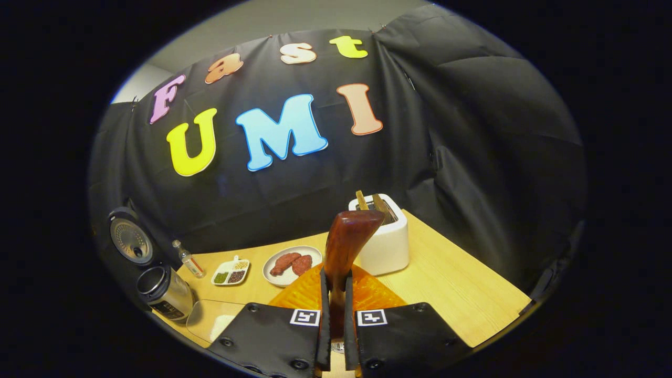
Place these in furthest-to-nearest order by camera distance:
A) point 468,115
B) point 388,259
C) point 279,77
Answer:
point 279,77
point 468,115
point 388,259

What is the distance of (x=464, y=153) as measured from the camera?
591mm

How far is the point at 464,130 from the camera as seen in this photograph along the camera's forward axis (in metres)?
0.538

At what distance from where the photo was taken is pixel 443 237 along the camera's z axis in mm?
411

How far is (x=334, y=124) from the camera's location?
0.681 metres

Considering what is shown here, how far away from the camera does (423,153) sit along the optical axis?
0.739 metres

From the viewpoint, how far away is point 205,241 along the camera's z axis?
2.115 ft

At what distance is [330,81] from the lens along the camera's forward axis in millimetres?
640

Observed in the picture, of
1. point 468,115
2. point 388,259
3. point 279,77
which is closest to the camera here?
point 388,259

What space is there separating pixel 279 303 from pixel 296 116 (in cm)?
73.5

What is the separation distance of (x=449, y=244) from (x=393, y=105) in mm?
729

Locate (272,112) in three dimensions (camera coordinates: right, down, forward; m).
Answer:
(-0.285, -0.395, 0.619)

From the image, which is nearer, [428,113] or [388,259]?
[388,259]

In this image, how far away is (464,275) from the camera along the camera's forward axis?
0.818 feet

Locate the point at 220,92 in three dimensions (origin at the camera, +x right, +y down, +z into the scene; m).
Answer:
(-0.581, -0.567, 0.534)

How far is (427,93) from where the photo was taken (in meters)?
0.605

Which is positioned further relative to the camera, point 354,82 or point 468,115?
point 354,82

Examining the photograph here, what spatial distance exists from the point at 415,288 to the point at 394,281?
0.188 feet

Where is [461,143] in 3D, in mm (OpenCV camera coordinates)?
(561, -255, 584)

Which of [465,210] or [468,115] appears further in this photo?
[465,210]

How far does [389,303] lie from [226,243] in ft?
2.845

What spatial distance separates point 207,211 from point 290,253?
498 millimetres

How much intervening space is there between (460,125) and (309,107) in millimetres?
679
